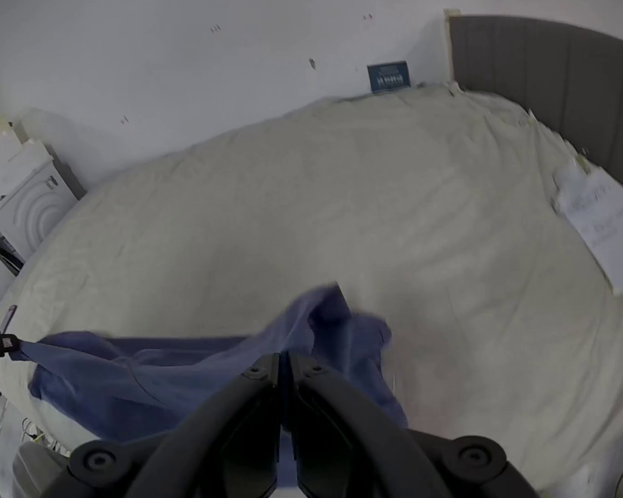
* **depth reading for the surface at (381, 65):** 0.90 metres
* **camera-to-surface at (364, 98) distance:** 0.90 metres
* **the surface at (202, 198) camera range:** 0.58 metres
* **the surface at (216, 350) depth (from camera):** 0.30 metres
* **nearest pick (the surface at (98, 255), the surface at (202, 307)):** the surface at (202, 307)
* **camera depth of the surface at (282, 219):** 0.44 metres
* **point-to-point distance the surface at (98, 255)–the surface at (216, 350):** 0.52 metres
